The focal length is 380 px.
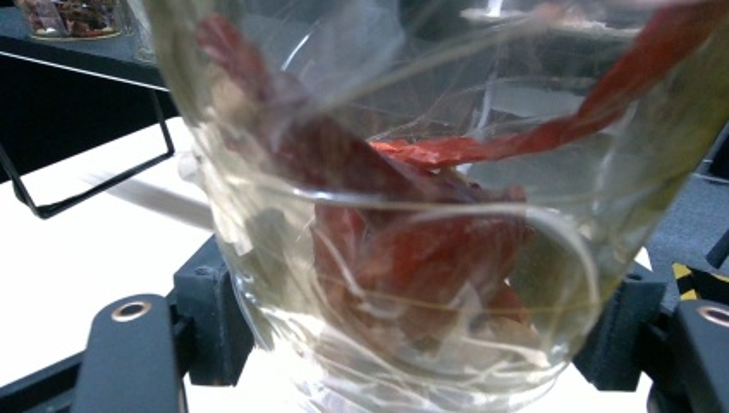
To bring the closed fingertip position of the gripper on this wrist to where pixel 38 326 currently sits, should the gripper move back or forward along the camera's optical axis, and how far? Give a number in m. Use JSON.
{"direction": "forward", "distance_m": 0.216}

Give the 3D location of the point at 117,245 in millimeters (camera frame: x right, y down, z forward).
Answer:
(-276, 44, 417)

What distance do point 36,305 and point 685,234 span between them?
2004mm

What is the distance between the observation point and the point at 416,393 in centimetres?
6.5

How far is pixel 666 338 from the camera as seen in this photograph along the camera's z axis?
6.5 cm

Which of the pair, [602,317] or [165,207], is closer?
[602,317]

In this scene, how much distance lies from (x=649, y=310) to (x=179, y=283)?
0.288 feet

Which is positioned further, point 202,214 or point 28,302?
point 202,214

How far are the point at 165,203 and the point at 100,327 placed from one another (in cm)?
47.8

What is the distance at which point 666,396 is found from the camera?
0.064 metres

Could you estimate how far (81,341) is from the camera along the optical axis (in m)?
0.318

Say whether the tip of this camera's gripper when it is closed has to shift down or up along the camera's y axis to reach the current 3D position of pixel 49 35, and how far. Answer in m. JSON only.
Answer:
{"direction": "up", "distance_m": 0.137}

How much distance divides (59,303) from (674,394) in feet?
1.467

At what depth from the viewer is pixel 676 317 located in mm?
64

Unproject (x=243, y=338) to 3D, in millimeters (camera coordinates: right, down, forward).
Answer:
(-25, 28, 78)

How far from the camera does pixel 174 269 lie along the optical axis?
1.286 ft

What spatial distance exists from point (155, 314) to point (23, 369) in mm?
348

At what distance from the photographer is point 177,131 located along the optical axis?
0.670 meters

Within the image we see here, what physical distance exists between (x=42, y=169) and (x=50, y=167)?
0.010 m

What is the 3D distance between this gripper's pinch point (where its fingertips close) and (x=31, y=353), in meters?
0.362

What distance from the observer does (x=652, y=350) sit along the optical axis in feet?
0.221

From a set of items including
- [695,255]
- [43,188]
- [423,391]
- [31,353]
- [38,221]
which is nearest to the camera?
[423,391]

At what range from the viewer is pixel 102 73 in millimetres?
265

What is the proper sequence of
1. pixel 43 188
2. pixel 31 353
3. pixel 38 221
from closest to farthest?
pixel 31 353
pixel 38 221
pixel 43 188

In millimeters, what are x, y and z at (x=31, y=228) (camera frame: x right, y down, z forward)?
(-390, 26, 435)

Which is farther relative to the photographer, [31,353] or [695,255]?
[695,255]

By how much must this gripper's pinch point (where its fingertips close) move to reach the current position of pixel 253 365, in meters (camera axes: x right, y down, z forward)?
(-0.100, 0.125, 0.195)
